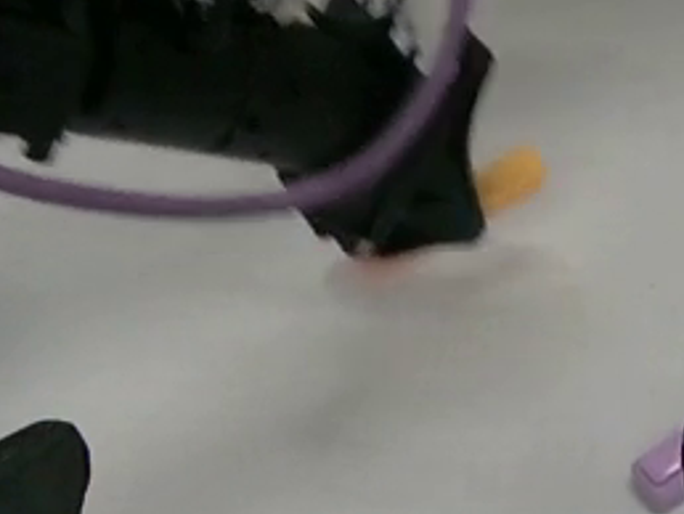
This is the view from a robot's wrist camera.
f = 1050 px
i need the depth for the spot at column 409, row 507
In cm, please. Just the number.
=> 47.5
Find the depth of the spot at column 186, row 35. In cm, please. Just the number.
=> 33.8
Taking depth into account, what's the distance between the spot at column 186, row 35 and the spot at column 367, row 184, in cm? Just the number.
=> 9.2
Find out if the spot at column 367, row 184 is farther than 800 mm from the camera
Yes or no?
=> no
